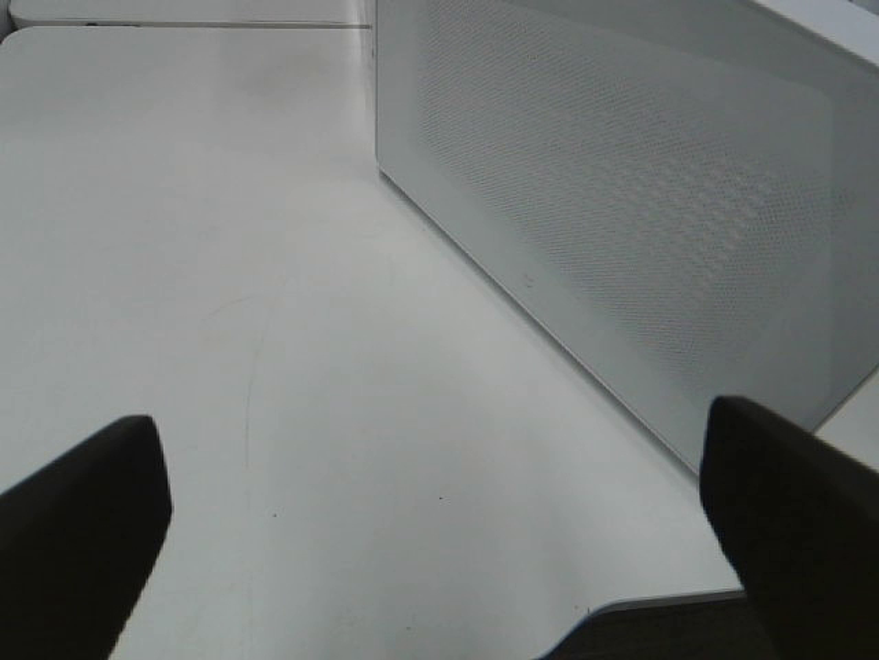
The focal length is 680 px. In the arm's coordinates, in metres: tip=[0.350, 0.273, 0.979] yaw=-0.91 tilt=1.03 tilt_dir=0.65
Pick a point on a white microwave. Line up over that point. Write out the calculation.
White microwave: pixel (654, 168)
Spot straight below the gripper: below the image
Gap right in the image ≈ 0.102 m
Gap up in the image ≈ 0.189 m
Image right, in the arm's axes = (cos(yaw), sin(yaw)) = (cos(-0.91), sin(-0.91)) = (0.614, -0.790)
Image up, in the arm's axes = (-sin(yaw), cos(yaw)) = (0.790, 0.614)
Move = gap right · image right + gap up · image up = 0.102 · (0.614, -0.790) + 0.189 · (0.790, 0.614) = (0.212, 0.035) m
Target = tip + move = (0.350, 0.273) + (0.212, 0.035) = (0.562, 0.308) m
Length of the move = √(0.212² + 0.035²) = 0.215 m
Lined up before moving (within 0.02 m)? 0.215 ≥ 0.02, so no
